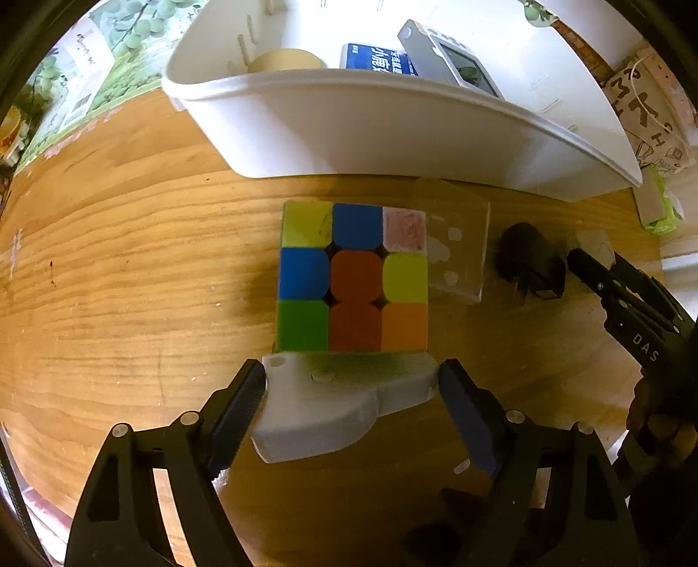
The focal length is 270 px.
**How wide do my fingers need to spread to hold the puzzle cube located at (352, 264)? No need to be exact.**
approximately 5 cm

